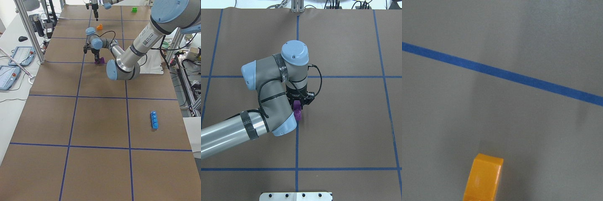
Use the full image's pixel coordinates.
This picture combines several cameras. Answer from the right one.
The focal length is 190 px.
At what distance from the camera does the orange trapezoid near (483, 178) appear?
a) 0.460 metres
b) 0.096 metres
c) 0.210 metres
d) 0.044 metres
c

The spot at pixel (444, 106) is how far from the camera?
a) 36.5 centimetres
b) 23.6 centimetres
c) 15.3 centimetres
b

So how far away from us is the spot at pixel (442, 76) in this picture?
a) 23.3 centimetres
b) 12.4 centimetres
a

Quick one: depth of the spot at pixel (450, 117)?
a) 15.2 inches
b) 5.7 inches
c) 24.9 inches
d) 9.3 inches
d

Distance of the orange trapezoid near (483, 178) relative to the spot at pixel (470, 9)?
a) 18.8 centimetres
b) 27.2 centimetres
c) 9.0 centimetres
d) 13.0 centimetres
a

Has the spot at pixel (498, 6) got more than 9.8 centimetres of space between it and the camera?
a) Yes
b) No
a

